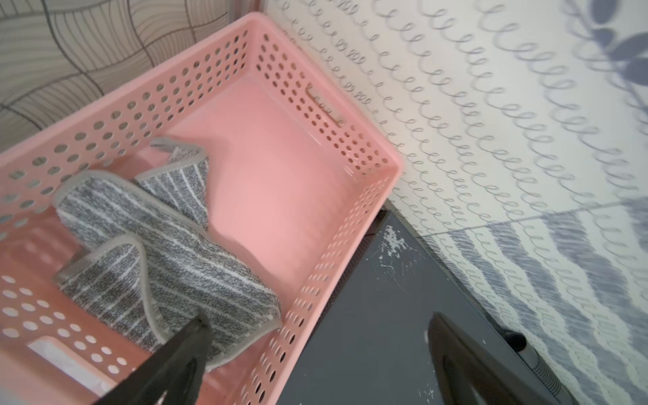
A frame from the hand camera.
need to line up on the pink basket near <217, 66>, how much each way
A: left: 120 millimeters, up: 96 millimeters
B: right: 120 millimeters, down: 96 millimeters
C: right: 120 millimeters, up: 96 millimeters
D: left: 120 millimeters, down: 96 millimeters
A
Give the along-axis distance from the fingertip plane to the dishcloth near <168, 266>.
A: 53 millimeters
B: 105 millimeters
B
From the tips of the fingers, how far forward along the approach axis is the pink basket near <217, 66>?
A: 427 millimeters
B: 238 millimeters
B
In which direction and by how much should the end effector translate sideways to align with the dishcloth near <168, 266>?
A: left: 147 millimeters
B: right: 147 millimeters
A
